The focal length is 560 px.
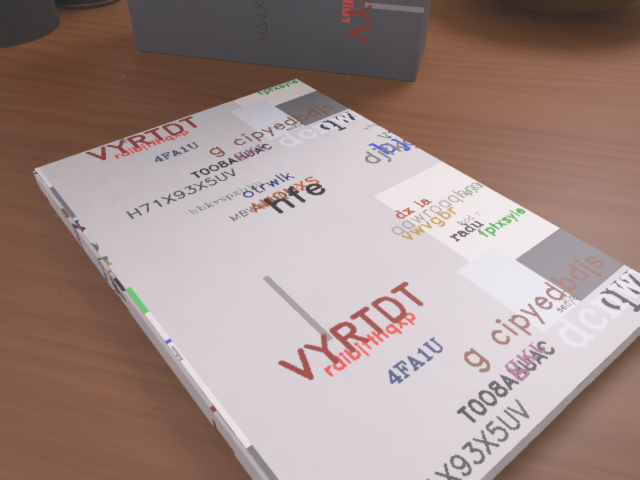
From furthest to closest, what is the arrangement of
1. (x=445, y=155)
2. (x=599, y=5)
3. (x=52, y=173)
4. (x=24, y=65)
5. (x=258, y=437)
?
(x=599, y=5) → (x=24, y=65) → (x=445, y=155) → (x=52, y=173) → (x=258, y=437)

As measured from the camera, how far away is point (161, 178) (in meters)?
0.23

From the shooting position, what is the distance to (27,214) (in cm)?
22.8

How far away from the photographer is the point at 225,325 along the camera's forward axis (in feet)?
0.56

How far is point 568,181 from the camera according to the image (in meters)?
0.25

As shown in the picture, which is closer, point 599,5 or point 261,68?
point 261,68

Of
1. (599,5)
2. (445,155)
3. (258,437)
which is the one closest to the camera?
(258,437)

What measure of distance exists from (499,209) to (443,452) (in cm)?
10.6

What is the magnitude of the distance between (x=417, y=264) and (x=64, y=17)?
1.126 feet

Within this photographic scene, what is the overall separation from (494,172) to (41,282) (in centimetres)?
19.2

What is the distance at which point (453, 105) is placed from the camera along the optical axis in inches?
11.84

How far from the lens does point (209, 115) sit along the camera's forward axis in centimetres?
26.9

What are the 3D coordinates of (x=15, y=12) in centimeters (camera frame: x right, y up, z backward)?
(-19.1, 14.3, -35.0)

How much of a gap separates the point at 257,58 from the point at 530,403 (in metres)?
0.26

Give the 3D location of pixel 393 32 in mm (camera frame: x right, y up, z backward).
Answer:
(40, 114, -306)

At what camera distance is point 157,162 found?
0.24 m

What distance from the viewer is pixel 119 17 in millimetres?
399

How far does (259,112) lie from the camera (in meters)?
0.27

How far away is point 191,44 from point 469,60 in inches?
6.75

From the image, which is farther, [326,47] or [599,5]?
[599,5]

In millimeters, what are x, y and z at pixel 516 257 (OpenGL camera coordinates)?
(68, -6, -194)
